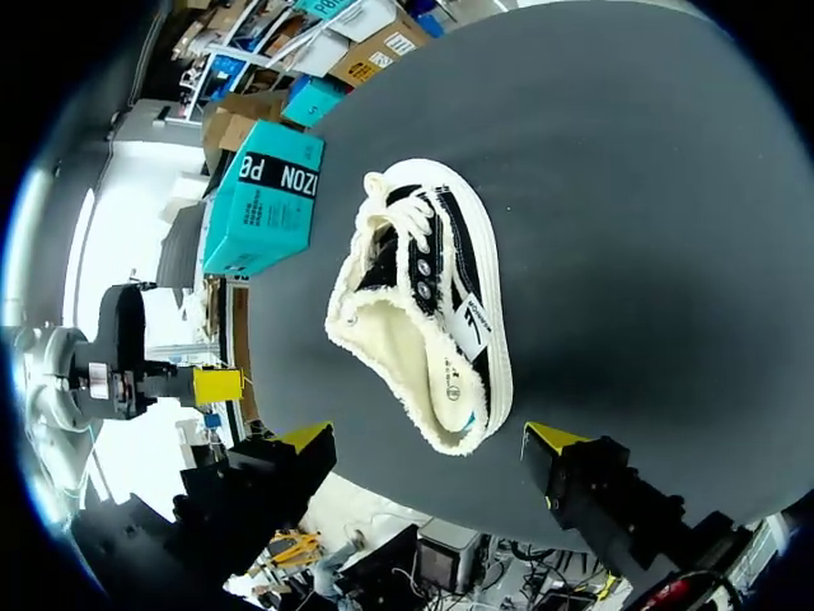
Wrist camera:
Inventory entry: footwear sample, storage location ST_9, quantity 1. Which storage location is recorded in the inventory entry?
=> ST_9
Judging by the image, how wide do you think the sneaker at column 421, row 306 is, in mm?
=> 136 millimetres
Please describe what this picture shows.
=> A black and cream open-backed shoe with a fleecy trim rests on a dark grey table between two gripper fingers, with boxes, shelves and another robotic arm in the surrounding workspace.
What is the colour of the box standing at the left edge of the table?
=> Turquoise with a black band
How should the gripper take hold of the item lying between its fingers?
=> It should grip the item gently by its firm sole, avoiding the laces and the soft lining.
